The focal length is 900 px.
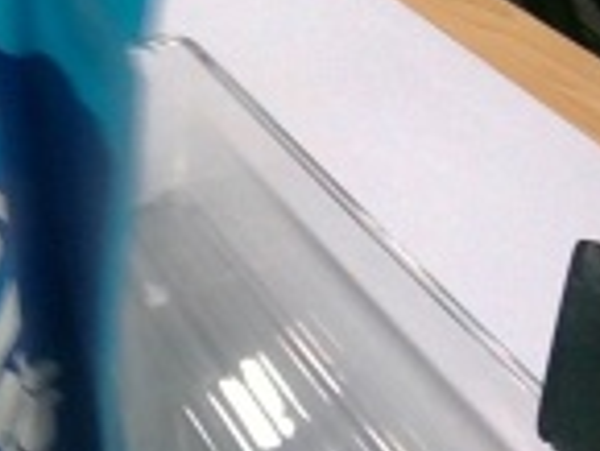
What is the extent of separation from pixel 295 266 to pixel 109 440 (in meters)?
0.232

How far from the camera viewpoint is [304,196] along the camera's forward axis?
0.390 m

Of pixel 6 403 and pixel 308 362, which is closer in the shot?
pixel 6 403

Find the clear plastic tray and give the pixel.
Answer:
(378, 436)

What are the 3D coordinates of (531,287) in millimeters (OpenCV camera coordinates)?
(84, 24, 365)

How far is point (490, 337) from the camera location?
1.124ft

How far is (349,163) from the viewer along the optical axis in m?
0.410

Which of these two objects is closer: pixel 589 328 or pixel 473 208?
pixel 589 328

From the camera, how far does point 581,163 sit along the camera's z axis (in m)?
0.421

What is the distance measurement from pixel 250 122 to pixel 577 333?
312 mm

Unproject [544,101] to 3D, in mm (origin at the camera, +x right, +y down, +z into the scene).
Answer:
(117, -62, 487)

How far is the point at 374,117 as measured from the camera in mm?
436

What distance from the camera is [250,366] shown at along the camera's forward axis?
1.053ft

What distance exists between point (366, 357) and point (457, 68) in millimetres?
194

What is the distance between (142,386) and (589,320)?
23.2 cm

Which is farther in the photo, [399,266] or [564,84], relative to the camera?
[564,84]

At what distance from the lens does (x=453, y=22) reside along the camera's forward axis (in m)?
0.531

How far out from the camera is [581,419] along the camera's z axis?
0.319ft
